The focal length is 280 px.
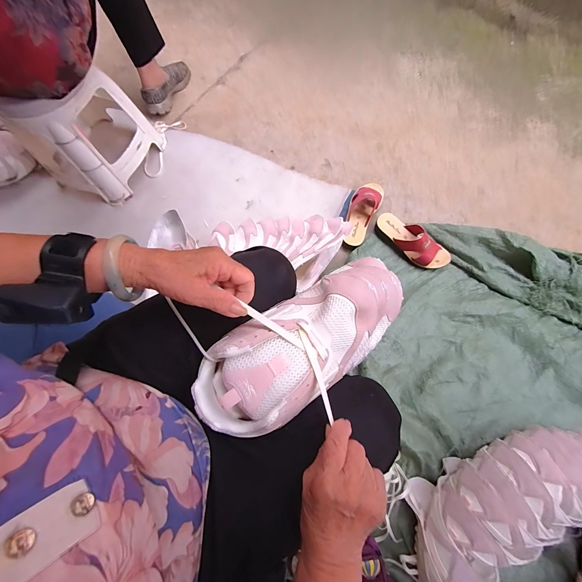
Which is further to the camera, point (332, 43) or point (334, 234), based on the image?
point (332, 43)

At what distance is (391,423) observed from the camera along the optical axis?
34.1 cm

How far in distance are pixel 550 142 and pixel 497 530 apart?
1.11m

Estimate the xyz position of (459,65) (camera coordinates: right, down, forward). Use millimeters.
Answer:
(619, -829, 1032)

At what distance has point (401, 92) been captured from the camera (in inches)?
39.34

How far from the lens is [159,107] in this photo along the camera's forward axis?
0.95m

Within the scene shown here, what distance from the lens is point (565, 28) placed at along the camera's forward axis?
42.06 inches

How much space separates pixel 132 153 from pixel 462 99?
44.14 inches

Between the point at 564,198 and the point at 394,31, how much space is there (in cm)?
85.5

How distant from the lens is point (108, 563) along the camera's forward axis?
0.18 meters

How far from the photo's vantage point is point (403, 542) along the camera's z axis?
0.62 metres

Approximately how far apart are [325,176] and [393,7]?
0.82 meters

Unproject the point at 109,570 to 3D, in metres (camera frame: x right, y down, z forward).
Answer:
(-0.114, 0.175, 0.176)

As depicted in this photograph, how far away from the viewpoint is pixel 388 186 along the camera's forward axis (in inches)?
35.04

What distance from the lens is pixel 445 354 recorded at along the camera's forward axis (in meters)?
0.73

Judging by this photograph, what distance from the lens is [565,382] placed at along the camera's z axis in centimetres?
69.6

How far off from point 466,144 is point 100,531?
1.21m

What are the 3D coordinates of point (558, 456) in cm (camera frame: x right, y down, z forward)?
(51.6, 31.9, 54.1)

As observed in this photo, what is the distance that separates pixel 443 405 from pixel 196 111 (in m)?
1.19

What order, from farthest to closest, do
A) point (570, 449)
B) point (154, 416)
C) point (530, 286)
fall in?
point (530, 286) > point (570, 449) > point (154, 416)

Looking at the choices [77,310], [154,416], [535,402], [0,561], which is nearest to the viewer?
[0,561]

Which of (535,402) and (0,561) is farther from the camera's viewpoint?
(535,402)

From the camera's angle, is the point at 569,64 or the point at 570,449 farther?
the point at 569,64
